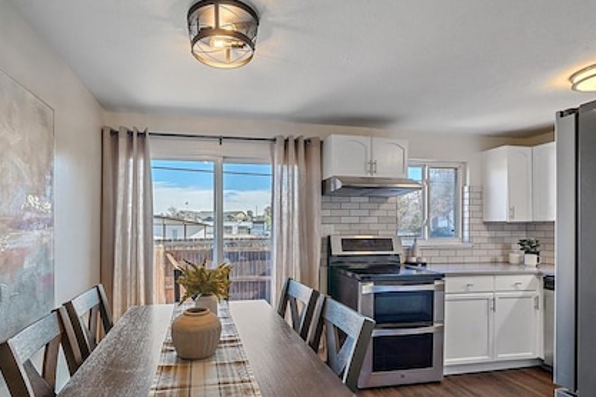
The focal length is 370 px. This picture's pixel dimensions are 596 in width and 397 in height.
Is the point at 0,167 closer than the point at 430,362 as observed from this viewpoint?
Yes

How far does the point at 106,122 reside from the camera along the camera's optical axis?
10.2 ft

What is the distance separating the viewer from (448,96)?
119 inches

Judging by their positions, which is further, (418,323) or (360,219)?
(360,219)

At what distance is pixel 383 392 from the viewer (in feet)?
9.29

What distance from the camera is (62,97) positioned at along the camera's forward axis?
2119 millimetres

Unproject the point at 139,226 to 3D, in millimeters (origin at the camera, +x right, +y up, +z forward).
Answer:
(-1355, -245, 2997)

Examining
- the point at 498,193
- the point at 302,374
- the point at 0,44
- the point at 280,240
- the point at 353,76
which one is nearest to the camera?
the point at 302,374

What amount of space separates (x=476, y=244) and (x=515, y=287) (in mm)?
786

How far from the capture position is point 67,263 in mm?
2156

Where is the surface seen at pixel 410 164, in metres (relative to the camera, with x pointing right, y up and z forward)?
(1.15, 0.32, 4.06)

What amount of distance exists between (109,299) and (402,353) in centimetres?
244

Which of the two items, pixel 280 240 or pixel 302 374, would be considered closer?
pixel 302 374

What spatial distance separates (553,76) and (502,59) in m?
0.55

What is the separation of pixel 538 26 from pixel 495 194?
228 centimetres

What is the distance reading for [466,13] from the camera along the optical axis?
1888 mm

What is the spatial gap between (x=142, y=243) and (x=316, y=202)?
1.59m

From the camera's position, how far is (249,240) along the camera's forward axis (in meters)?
3.50

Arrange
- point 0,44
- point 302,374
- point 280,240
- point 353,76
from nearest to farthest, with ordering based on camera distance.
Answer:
point 302,374, point 0,44, point 353,76, point 280,240

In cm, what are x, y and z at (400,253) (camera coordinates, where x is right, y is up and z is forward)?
(100, -57, 377)

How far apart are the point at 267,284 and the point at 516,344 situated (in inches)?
88.8

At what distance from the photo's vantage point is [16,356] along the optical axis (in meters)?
0.91

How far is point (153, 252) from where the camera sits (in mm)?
3100
